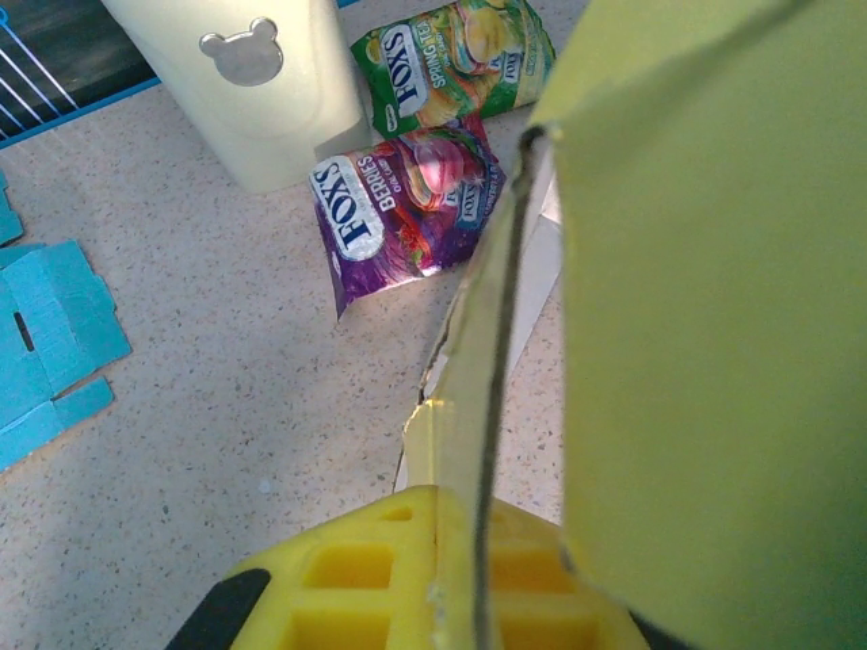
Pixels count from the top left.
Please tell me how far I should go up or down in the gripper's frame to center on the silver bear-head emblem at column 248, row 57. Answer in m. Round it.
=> up: 0.07 m
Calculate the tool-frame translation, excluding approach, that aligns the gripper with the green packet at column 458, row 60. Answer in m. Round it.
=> right: 0.01 m; up: 0.07 m
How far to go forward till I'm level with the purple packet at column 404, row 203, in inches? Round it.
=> 11 in
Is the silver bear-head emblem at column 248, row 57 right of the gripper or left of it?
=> left
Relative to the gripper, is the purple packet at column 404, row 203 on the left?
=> yes
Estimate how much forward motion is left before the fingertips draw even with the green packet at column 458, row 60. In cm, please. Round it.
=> 41 cm
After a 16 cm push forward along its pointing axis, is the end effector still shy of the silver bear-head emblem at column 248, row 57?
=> yes
